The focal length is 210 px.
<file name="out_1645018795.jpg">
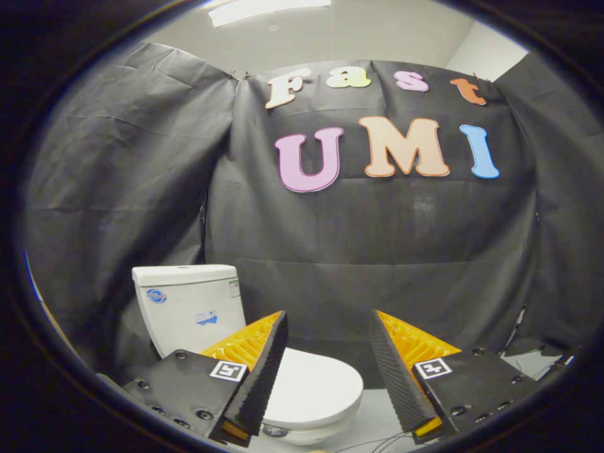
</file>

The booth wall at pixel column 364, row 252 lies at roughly 761 mm from the camera.
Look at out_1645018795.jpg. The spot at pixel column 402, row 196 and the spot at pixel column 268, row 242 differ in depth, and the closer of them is the spot at pixel column 402, row 196.
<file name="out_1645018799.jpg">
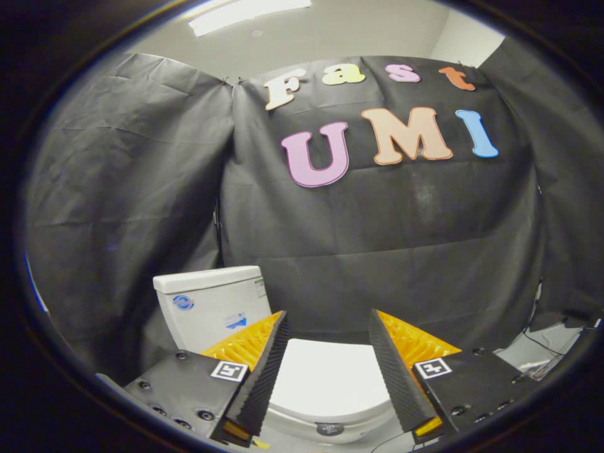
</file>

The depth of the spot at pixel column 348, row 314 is 769 mm.
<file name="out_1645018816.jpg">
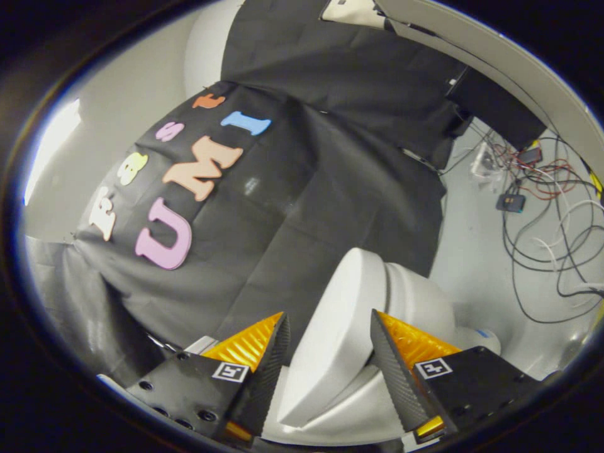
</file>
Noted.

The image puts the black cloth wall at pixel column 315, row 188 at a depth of 980 mm.
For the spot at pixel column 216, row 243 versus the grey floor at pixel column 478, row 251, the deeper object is the spot at pixel column 216, row 243.
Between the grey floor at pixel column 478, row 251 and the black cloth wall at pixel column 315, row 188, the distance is 794 mm.
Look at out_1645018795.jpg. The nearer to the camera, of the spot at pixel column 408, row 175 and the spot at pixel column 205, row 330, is the spot at pixel column 205, row 330.
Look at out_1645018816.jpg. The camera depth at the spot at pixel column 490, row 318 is 342 mm.
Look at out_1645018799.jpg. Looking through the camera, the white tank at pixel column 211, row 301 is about 504 mm away.
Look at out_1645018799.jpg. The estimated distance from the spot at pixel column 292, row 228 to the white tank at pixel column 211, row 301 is 499 mm.
